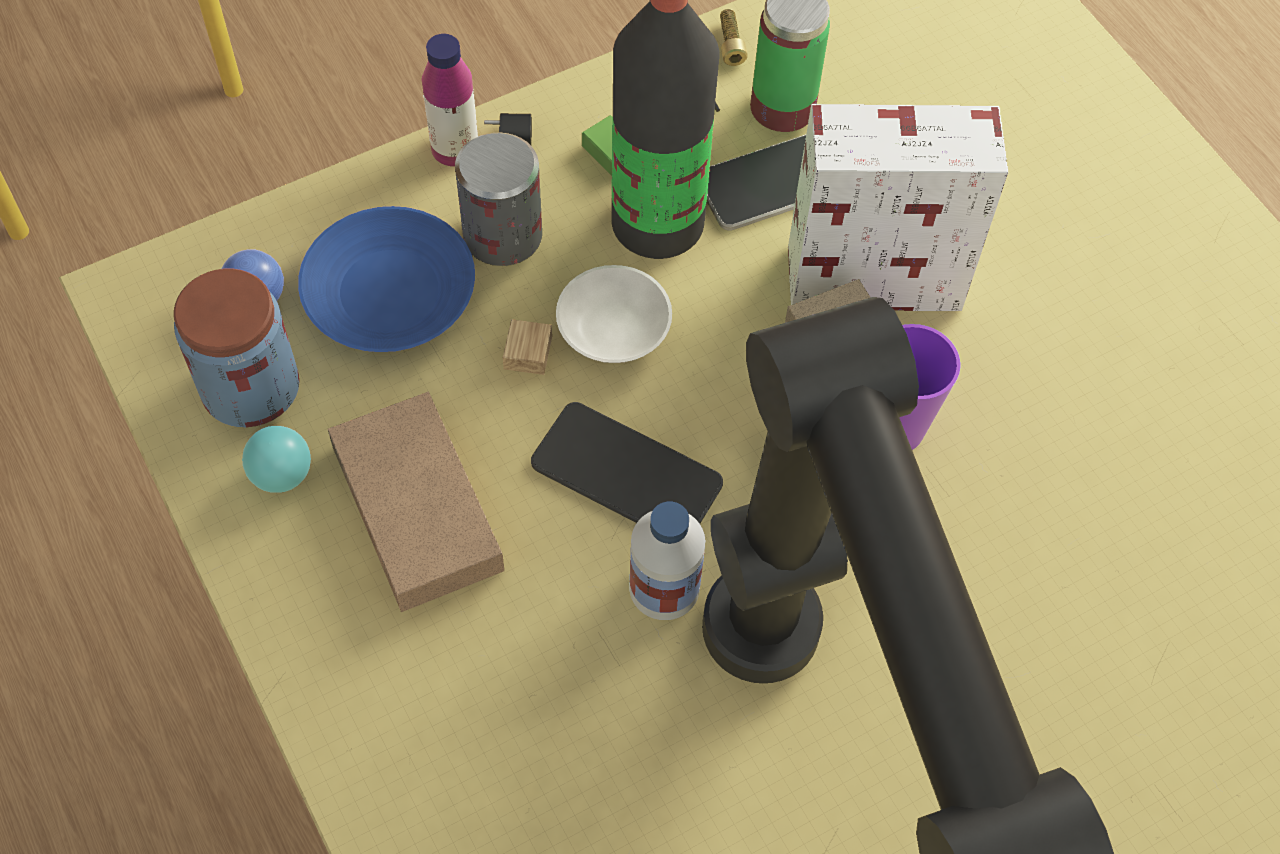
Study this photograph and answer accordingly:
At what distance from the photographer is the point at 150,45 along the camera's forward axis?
258.1cm

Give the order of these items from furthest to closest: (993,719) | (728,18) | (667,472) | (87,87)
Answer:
(87,87)
(728,18)
(667,472)
(993,719)

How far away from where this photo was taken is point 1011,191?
64.06 inches

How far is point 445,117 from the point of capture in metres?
1.565

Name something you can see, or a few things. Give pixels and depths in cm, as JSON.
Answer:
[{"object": "plug", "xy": [514, 125], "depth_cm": 162.6}, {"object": "block", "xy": [527, 347], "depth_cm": 150.4}]

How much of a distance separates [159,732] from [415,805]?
837mm

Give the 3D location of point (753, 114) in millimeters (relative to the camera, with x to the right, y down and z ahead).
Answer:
(111, -305, 1657)

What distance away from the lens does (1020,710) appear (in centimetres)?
137.0

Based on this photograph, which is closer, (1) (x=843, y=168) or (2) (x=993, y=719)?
(2) (x=993, y=719)

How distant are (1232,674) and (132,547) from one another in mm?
1378

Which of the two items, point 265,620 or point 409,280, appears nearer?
point 265,620

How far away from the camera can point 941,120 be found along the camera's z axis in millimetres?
1404

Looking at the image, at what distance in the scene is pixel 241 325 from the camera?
1.383 meters

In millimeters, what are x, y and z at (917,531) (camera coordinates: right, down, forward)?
(155, 58, 946)

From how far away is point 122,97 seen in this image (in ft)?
8.302

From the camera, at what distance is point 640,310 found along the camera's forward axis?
5.071ft

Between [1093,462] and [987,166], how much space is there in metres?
0.287

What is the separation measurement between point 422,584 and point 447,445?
12.9 centimetres
